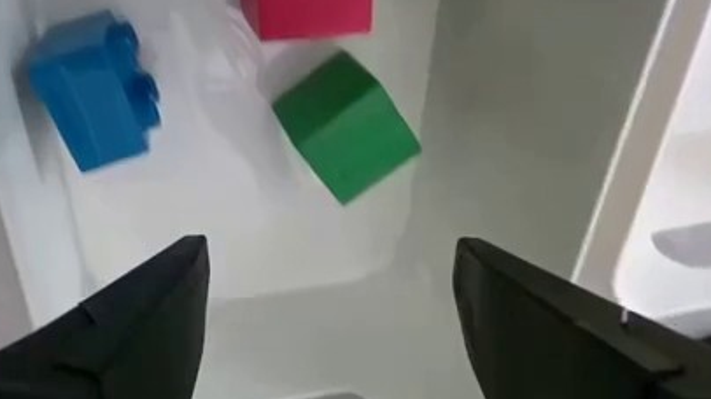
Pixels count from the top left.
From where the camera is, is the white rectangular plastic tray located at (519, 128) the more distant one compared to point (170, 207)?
No.
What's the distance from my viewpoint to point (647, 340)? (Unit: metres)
0.069 metres.
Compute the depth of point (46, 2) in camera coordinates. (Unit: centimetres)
14.7 centimetres.
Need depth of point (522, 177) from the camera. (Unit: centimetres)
16.7 centimetres.
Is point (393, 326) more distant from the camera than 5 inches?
Yes.
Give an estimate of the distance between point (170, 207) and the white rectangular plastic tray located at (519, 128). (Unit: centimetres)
11.8 centimetres.
